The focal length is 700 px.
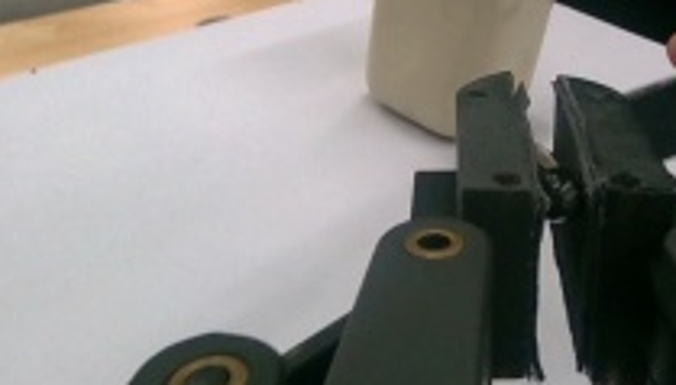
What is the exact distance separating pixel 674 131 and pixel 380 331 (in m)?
0.142

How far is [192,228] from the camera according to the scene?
0.319 metres

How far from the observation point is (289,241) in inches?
12.42

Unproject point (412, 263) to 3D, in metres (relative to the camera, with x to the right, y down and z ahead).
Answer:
(0.008, 0.007, 0.072)

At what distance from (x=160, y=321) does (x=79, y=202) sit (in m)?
0.080

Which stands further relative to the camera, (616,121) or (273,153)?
(273,153)

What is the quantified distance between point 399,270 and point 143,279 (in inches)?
9.30

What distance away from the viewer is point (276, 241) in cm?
31.5

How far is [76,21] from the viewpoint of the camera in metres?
0.507

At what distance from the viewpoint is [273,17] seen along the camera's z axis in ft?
1.627

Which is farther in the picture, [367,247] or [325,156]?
[325,156]

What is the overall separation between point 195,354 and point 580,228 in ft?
0.153

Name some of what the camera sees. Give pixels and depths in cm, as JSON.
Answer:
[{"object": "cup", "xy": [460, 17], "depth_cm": 34.2}]

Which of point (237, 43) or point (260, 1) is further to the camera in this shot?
point (260, 1)

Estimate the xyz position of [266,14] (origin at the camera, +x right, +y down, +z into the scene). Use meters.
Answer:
(-0.048, -0.124, 0.497)

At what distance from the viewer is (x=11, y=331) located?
270mm

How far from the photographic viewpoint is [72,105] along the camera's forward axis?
0.387 metres

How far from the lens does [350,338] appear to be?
0.063m
